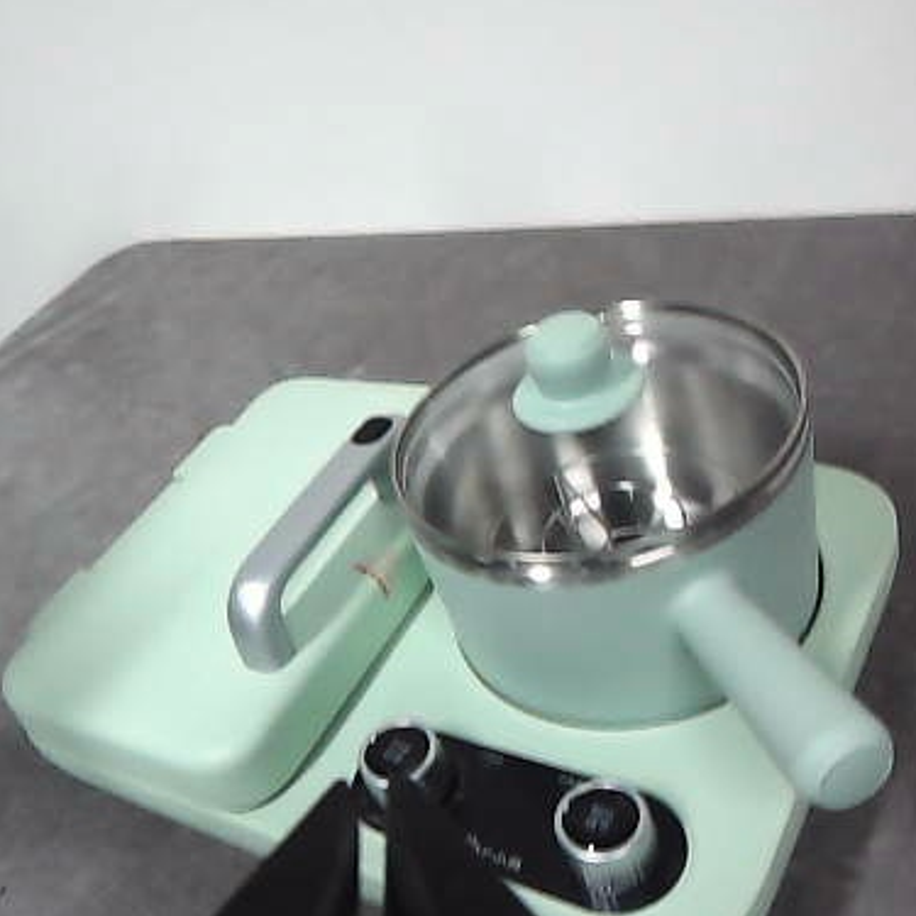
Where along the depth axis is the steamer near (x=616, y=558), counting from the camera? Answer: The depth is 37.0 cm.
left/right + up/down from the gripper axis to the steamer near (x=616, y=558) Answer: It's 8.4 cm right and 6.4 cm down.
